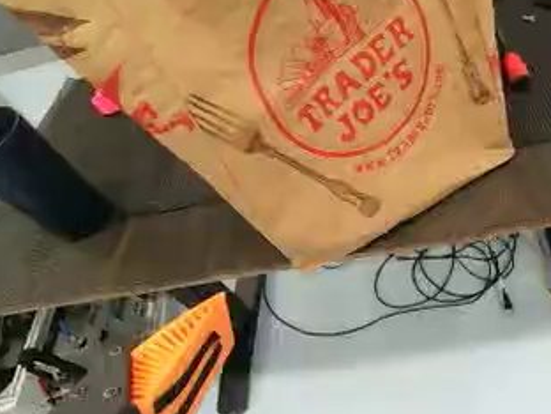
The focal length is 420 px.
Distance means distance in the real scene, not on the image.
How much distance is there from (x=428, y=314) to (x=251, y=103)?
869mm

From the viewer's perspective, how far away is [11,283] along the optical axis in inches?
25.68

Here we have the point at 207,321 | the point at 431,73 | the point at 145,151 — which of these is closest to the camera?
the point at 207,321

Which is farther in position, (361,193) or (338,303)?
(338,303)

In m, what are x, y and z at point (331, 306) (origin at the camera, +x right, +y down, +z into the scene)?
(0.153, 0.283, 1.195)

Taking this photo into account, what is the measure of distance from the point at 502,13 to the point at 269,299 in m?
0.972

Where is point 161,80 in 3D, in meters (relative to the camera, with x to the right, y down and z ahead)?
(-0.080, -0.093, 0.353)

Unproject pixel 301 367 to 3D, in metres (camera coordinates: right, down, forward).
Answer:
(0.065, 0.418, 1.120)

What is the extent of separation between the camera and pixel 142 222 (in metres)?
0.638

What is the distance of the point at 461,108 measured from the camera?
440 mm

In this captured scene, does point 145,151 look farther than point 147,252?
Yes

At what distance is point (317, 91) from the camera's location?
1.339ft

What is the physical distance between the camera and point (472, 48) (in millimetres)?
405

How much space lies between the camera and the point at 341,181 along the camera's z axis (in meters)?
0.439

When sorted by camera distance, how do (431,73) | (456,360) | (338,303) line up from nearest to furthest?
1. (431,73)
2. (456,360)
3. (338,303)

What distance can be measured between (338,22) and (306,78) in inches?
2.31

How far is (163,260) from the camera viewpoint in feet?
1.902

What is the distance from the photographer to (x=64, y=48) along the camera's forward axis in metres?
0.327

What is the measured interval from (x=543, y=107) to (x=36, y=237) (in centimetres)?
72.1

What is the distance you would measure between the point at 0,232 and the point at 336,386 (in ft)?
2.417

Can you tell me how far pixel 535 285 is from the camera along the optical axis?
0.967 m

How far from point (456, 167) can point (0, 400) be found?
0.825 m

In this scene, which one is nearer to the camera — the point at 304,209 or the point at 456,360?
the point at 304,209
